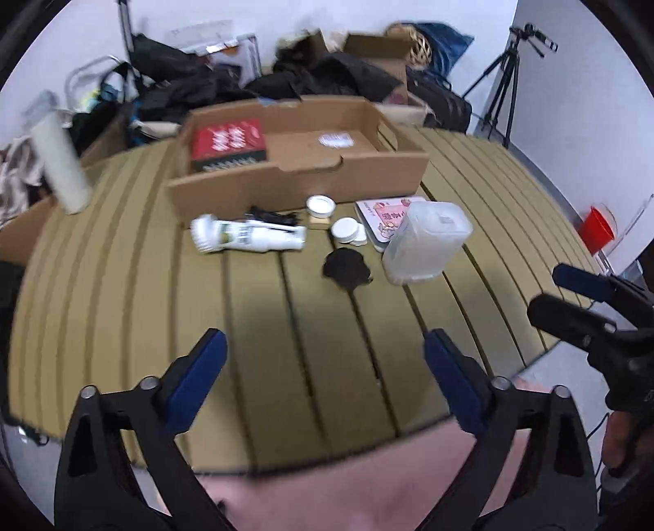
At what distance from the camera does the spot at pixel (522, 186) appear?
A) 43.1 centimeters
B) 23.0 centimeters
A

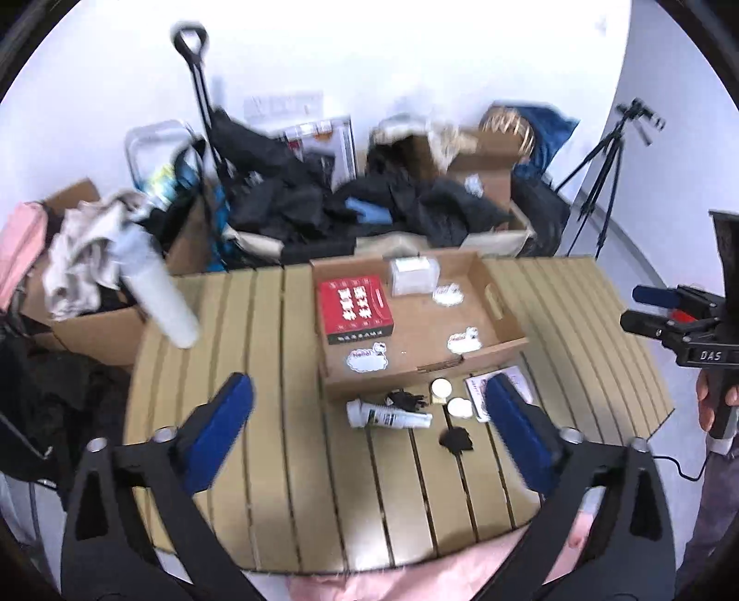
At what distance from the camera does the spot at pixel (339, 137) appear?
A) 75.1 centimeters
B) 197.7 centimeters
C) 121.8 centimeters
A

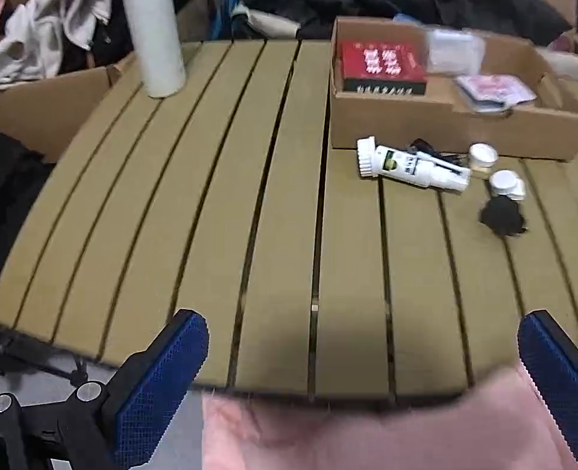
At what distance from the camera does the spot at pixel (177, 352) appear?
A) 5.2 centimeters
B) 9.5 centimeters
B

